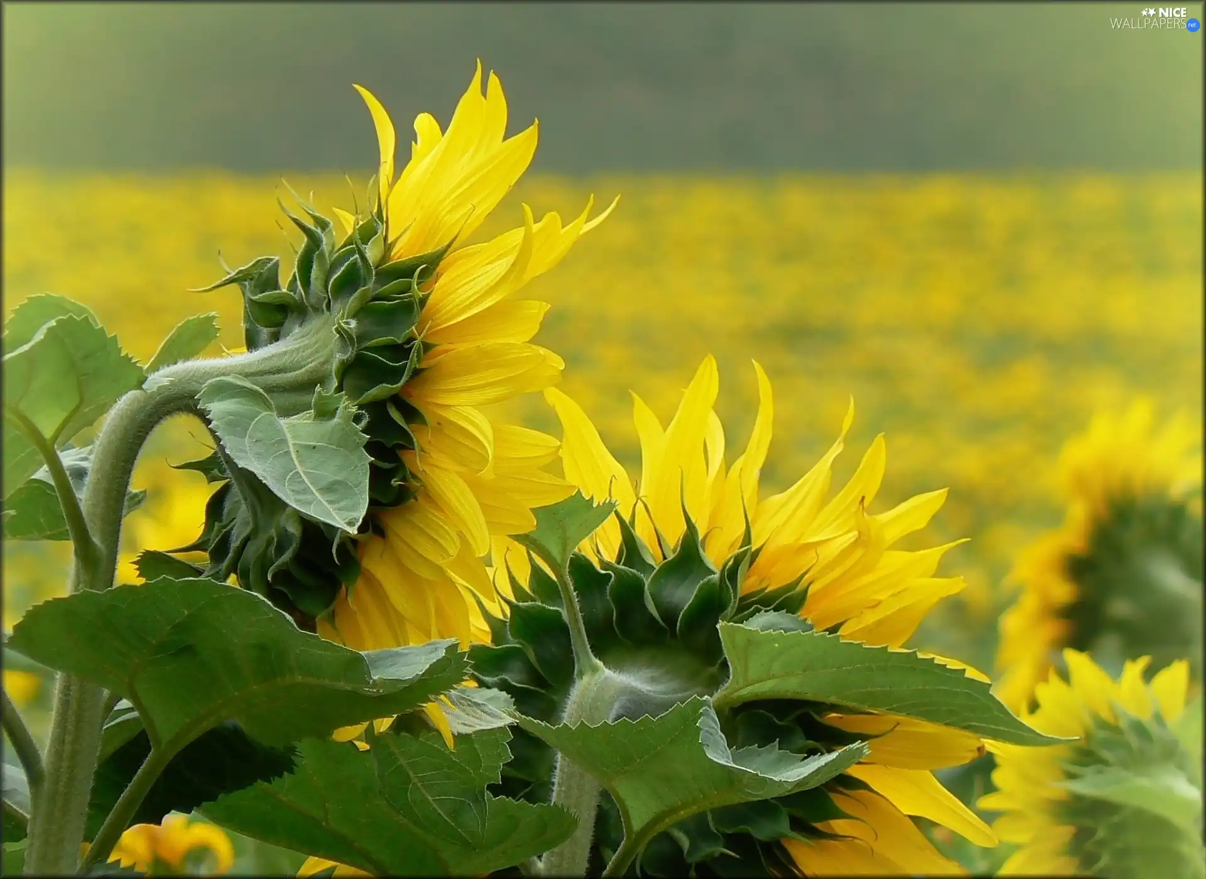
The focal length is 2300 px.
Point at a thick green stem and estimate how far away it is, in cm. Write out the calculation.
Location: (107, 533)
Edge pixels: (26, 871), (218, 360)
Apparent size = √((218 − 26)² + (871 − 360)²) = 546 px
True size ≈ 17.0 cm
Distance from the camera = focal length × true size / apparent size = 2300 × 17.0 / 546 = 71.6 cm
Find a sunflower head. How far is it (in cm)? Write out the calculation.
Location: (402, 387)
Edge pixels: (344, 638), (479, 64)
Apparent size = √((479 − 344)² + (638 − 64)²) = 590 px
True size ≈ 19.9 cm
Distance from the camera = focal length × true size / apparent size = 2300 × 19.9 / 590 = 77.6 cm
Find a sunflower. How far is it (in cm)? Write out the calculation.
Location: (458, 377)
Edge pixels: (434, 636), (478, 68)
Apparent size = √((478 − 434)² + (636 − 68)²) = 570 px
True size ≈ 19.3 cm
Distance from the camera = focal length × true size / apparent size = 2300 × 19.3 / 570 = 77.9 cm
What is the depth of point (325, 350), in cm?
76.3
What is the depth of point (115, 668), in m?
0.686
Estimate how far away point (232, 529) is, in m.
0.769
